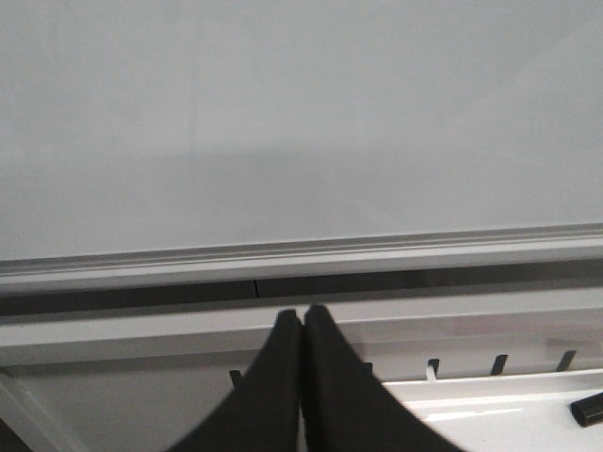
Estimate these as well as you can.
Taking the spot at (468, 120) as the reference, the spot at (416, 365) is farther away by 8.1 cm.
The Euclidean distance from the spot at (15, 161) to the spot at (416, 365) measures 23.8 cm.
Looking through the camera, the spot at (40, 365) is about 26.3 cm away.
In this photo, of the spot at (573, 88) and the spot at (106, 67), the more distant one is the spot at (573, 88).
The picture puts the spot at (15, 161) at a depth of 18.6 cm.
From the lens, the spot at (572, 43) is about 18.5 cm away.
